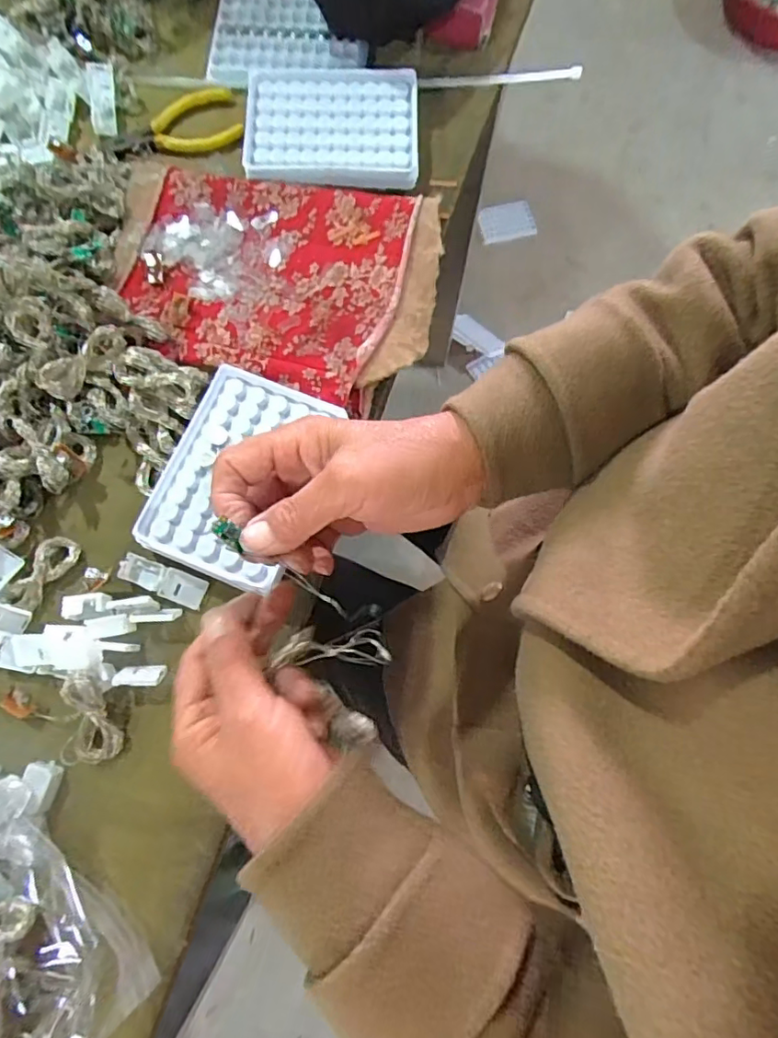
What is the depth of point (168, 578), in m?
0.35
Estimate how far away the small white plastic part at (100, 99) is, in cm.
44.7
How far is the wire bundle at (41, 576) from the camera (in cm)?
36.1
